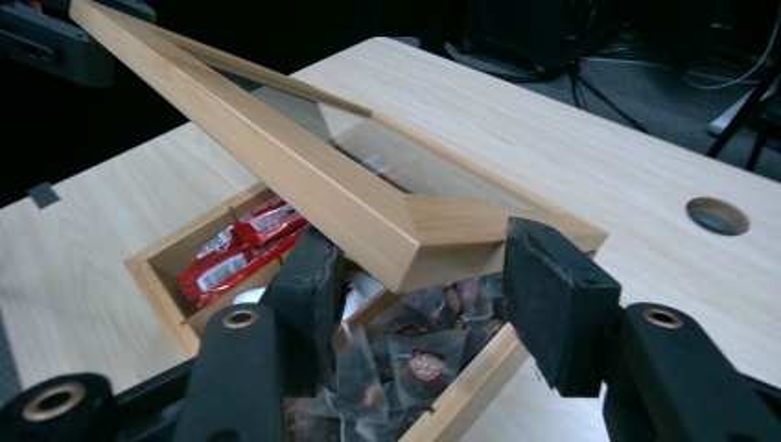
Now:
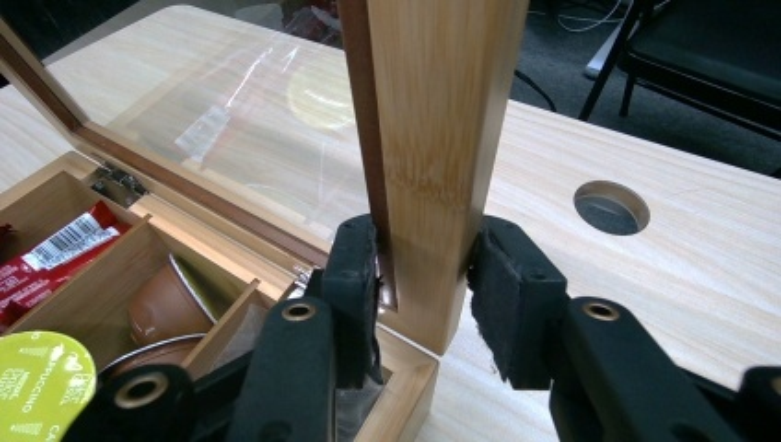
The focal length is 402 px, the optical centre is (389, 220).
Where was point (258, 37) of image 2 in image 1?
[443, 66]
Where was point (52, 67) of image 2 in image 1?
[300, 73]
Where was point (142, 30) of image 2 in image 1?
[358, 53]
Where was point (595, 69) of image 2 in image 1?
[720, 127]
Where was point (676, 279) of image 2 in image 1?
[765, 269]
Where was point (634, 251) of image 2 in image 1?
[731, 247]
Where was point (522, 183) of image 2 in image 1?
[645, 190]
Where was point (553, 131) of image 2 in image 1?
[675, 159]
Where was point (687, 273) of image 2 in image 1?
[775, 267]
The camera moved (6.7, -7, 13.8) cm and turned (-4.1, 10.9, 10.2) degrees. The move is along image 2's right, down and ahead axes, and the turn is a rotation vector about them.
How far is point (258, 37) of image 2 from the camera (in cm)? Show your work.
In image 1: (443, 66)
Lens distortion: small
Without the rotation = (443, 66) rotated by (4.1, -10.9, -10.2) degrees = (335, 32)
Parallax in x = 335 - 258 = 77 px
Pixels from centre = 335 - 389 = -54 px
Depth = (focal length * move right - pixels from centre * move ahead) / parallax = (402 * 6.7 - (-54) * 13.8) / 77 = (2693.4 - (-745.2)) / 77 = 3438.6 / 77 = 44.7 cm
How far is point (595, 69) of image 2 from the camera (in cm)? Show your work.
In image 1: (720, 127)
Lens distortion: small
Without the rotation = (720, 127) rotated by (4.1, -10.9, -10.2) degrees = (593, 64)
Parallax in y = 64 - 69 = -5 px, too small to triangulate
Depth ~ 138.8 cm
